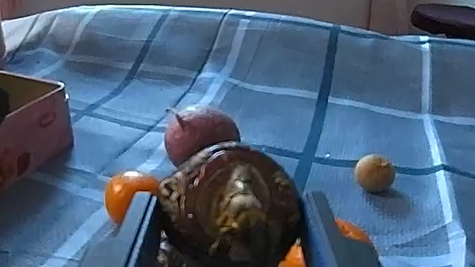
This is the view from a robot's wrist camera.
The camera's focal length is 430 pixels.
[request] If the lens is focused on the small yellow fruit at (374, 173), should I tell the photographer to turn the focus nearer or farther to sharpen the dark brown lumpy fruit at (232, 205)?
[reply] nearer
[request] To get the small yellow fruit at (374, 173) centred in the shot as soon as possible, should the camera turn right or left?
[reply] right
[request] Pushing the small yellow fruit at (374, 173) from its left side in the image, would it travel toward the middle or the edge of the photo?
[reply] the edge
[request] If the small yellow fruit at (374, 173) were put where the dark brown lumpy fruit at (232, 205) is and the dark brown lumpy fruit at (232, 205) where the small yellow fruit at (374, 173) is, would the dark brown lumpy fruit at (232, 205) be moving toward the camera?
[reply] no
